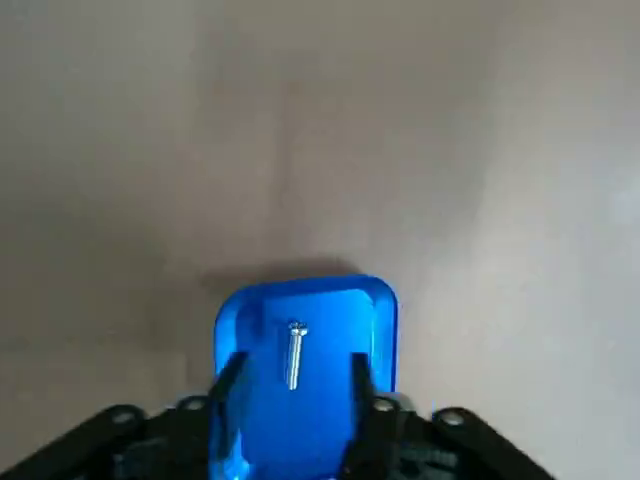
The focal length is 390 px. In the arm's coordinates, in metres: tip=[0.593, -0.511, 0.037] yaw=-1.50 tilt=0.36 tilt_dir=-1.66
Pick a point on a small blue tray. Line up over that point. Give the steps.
Small blue tray: at (341, 307)
Where the gripper would land: (284, 343)
Error right in the picture ~ 0.029 m
Error up in the picture ~ 0.014 m
Picture right, in the arm's axes = (cos(yaw), sin(yaw)) = (cos(-1.50), sin(-1.50)) = (0.071, -0.997)
Picture up, in the arm's axes = (-sin(yaw), cos(yaw)) = (0.997, 0.071)
Move = error right * picture right + error up * picture up = 0.029 * (0.071, -0.997) + 0.014 * (0.997, 0.071) = (0.016, -0.028) m
Goal = tip + move = (0.593, -0.511) + (0.016, -0.028) = (0.609, -0.539) m
Distance to move = sqrt(0.016**2 + (-0.028)**2) = 0.032 m
Lined up before the move (within 0.02 m)? 0.032 >= 0.02, so no
